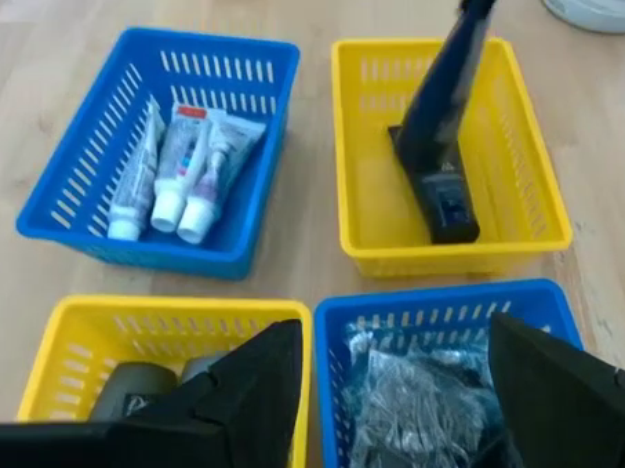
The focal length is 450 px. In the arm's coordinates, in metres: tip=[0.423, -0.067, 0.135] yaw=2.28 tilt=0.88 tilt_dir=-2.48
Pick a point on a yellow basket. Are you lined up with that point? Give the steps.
Yellow basket: at (380, 66)
Where the gripper would land if lowered vertically: (367, 401)
Offset right in the picture ≈ 0.013 m
Offset up in the picture ≈ 0.207 m
Picture right, in the arm's axes = (cos(yaw), sin(yaw)) = (cos(2.28), sin(2.28)) = (-0.651, 0.759)
Picture up, in the arm's axes = (-sin(yaw), cos(yaw)) = (-0.759, -0.651)
Move = offset right * picture right + offset up * picture up = 0.013 * (-0.651, 0.759) + 0.207 * (-0.759, -0.651) = (-0.166, -0.125) m
Goal = tip + move = (0.423, -0.067) + (-0.166, -0.125) = (0.257, -0.192) m
Length of the move = sqrt((-0.166)^2 + (-0.125)^2) = 0.208 m
Lined up (within 0.02 m)? 0.208 >= 0.02, so no
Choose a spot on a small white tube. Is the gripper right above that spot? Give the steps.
Small white tube: at (184, 155)
Where the gripper would land if lowered vertically: (367, 401)
Offset right in the picture ≈ -0.110 m
Offset up in the picture ≈ 0.155 m
Picture right, in the arm's axes = (cos(yaw), sin(yaw)) = (cos(2.28), sin(2.28)) = (-0.651, 0.759)
Picture up, in the arm's axes = (-sin(yaw), cos(yaw)) = (-0.759, -0.651)
Move = offset right * picture right + offset up * picture up = -0.110 * (-0.651, 0.759) + 0.155 * (-0.759, -0.651) = (-0.046, -0.184) m
Goal = tip + move = (0.423, -0.067) + (-0.046, -0.184) = (0.377, -0.251) m
Length of the move = sqrt((-0.046)^2 + (-0.184)^2) = 0.190 m
Lined up (within 0.02 m)? 0.190 >= 0.02, so no
